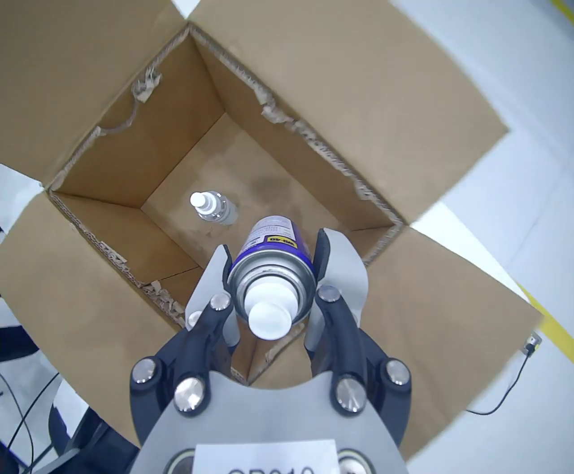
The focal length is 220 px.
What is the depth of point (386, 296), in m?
0.18
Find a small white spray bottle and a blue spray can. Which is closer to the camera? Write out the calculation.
Small white spray bottle: pixel (213, 208), depth: about 26.0 cm
Blue spray can: pixel (271, 265), depth: about 9.6 cm
Compare the depths: 9.6 < 26.0
Answer: blue spray can
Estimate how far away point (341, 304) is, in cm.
8.6
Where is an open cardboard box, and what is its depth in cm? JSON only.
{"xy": [403, 112], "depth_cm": 19.1}
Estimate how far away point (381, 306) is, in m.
0.18
